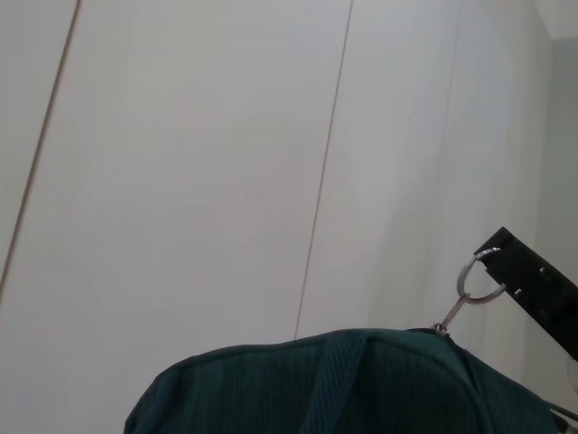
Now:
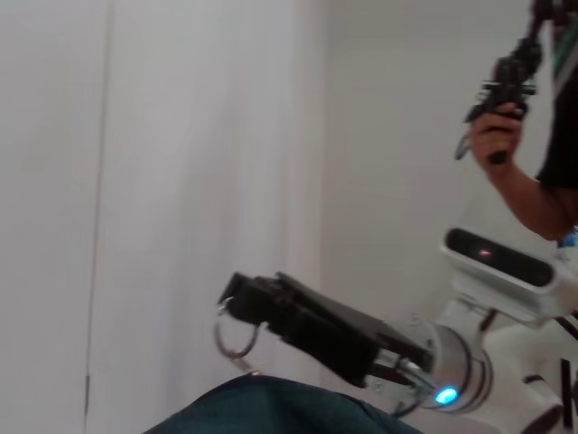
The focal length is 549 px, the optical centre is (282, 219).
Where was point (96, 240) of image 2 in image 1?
[308, 261]
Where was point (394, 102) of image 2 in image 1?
out of view
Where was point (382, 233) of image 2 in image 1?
out of view
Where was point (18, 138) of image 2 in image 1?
[262, 166]
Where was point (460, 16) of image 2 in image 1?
out of view
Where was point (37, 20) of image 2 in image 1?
[288, 73]
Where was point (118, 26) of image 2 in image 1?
[351, 80]
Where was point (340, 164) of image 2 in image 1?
[561, 231]
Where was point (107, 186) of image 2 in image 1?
[324, 216]
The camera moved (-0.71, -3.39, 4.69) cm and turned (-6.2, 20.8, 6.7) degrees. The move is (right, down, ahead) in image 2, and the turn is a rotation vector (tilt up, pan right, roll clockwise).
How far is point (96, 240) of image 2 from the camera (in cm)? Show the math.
Match in image 1: (308, 261)
Lens distortion: small
With the camera's turn undone = (308, 261) rotated by (6.2, -20.8, -6.7) degrees = (105, 210)
Disparity in y = 210 - 240 = -30 px
Pixels from centre = 210 - 219 = -9 px
Depth = (focal length * move down - pixels from centre * move ahead) / disparity = (549 * (-3.39) - (-9) * 4.69) / (-30) = (-1861.11 - (-42.21)) / (-30) = -1818.9 / (-30) = 60.6 cm
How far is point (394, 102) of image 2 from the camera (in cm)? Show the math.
Match in image 1: out of view, so can't triangulate
Estimated depth ≈ 158.1 cm
